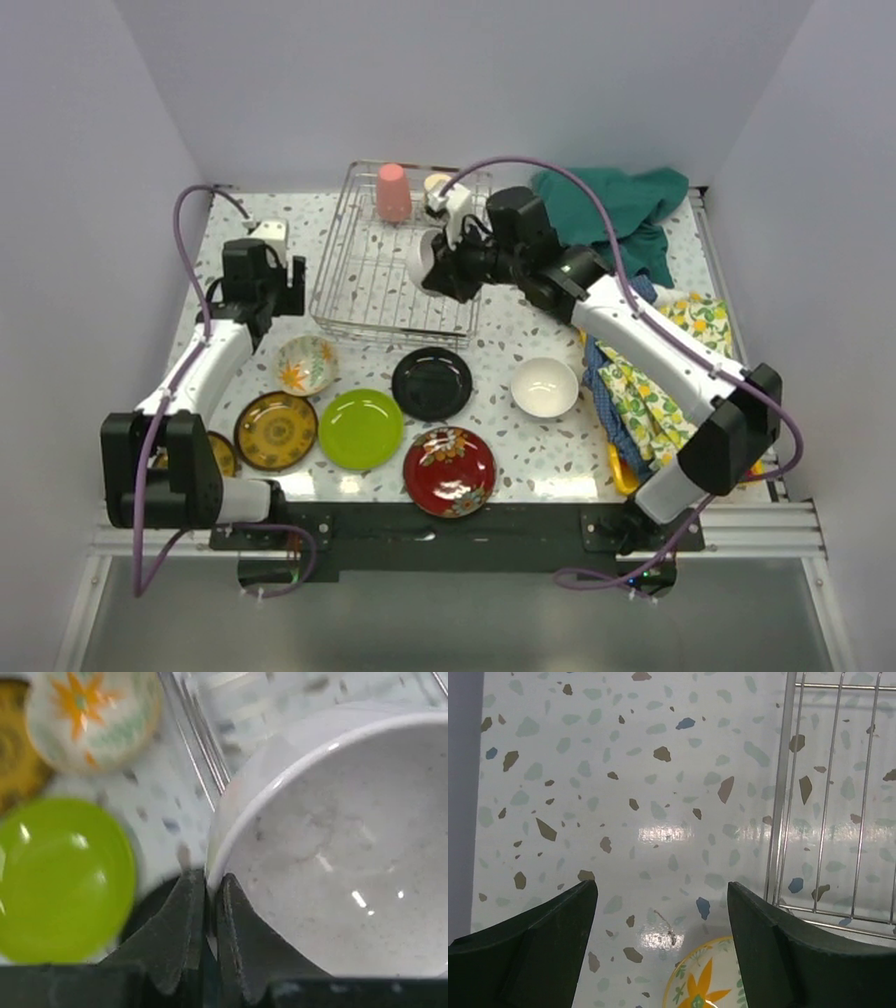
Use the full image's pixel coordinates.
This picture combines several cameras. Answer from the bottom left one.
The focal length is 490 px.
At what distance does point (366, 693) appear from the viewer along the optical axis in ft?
1.44

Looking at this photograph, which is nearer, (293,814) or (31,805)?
(293,814)

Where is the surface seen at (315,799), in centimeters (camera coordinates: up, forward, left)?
(1.4, 16.6, -3.1)

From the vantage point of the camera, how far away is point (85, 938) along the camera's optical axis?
0.41 meters

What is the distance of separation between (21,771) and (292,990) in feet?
1.57

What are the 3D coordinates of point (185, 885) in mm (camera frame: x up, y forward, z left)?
(-12, 130, 10)

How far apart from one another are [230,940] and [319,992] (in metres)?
0.06

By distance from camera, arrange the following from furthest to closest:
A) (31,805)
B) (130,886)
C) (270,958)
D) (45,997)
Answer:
(31,805), (130,886), (270,958), (45,997)

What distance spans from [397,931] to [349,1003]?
0.16 meters

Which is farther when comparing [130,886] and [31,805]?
[31,805]

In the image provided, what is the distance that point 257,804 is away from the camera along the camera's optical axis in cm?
11.9

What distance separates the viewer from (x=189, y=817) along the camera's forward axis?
43.6cm

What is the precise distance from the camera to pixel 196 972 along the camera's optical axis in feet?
0.26

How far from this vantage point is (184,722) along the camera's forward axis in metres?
0.46

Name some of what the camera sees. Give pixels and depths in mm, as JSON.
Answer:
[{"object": "white bowl", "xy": [392, 843], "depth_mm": 177}]

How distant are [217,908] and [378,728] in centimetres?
5.8

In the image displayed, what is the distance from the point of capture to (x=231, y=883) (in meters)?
0.13

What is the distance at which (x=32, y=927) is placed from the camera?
426 millimetres
